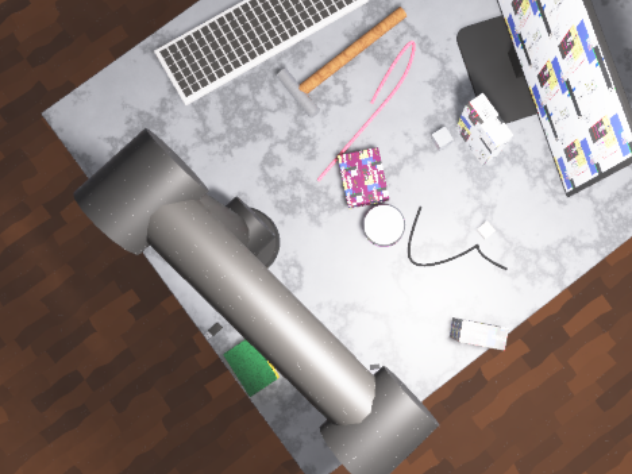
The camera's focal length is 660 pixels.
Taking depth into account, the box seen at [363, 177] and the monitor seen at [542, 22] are 0.44 m apart.
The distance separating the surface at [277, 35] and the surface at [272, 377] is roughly 0.69 m.
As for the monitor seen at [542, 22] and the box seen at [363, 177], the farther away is the box.
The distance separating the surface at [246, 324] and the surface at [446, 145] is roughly 0.68 m.
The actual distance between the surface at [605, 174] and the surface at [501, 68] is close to 0.42 m.
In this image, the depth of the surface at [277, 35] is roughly 1.37 m.
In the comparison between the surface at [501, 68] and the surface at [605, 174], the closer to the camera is the surface at [605, 174].
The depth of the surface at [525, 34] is 1.15 m.
